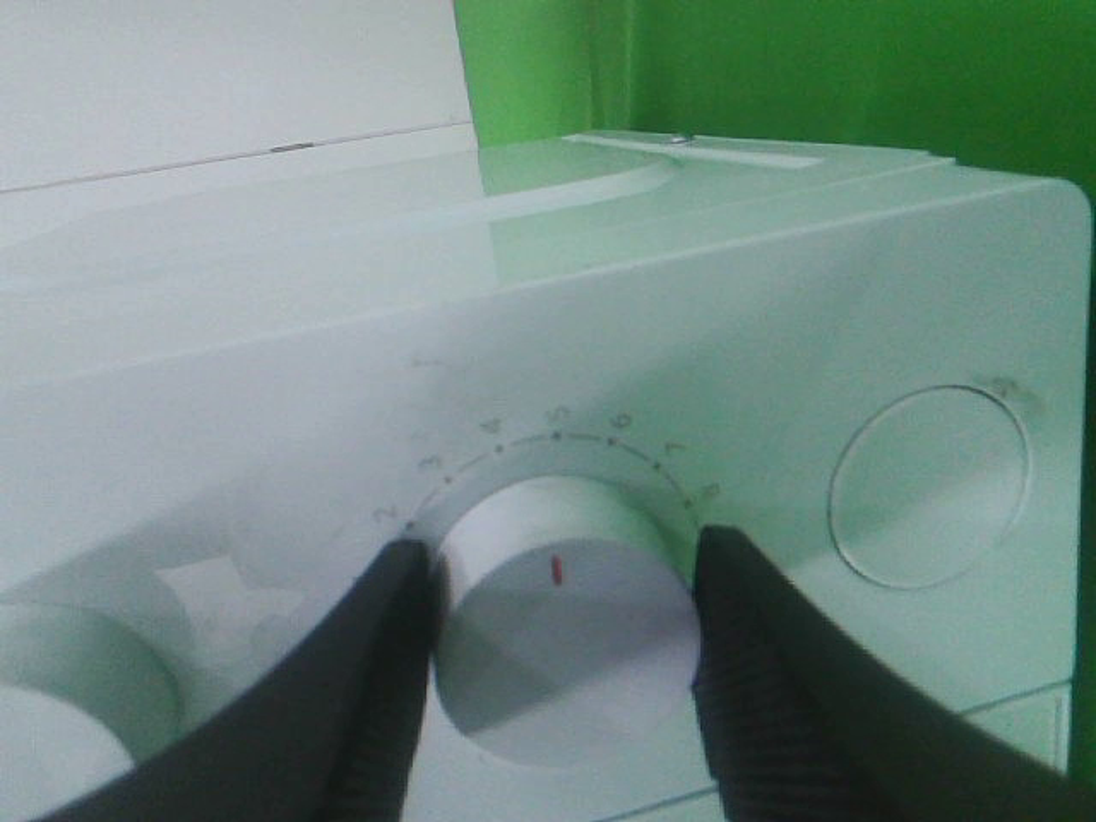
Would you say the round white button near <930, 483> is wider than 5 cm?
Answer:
No
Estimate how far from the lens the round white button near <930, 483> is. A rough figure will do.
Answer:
5 in
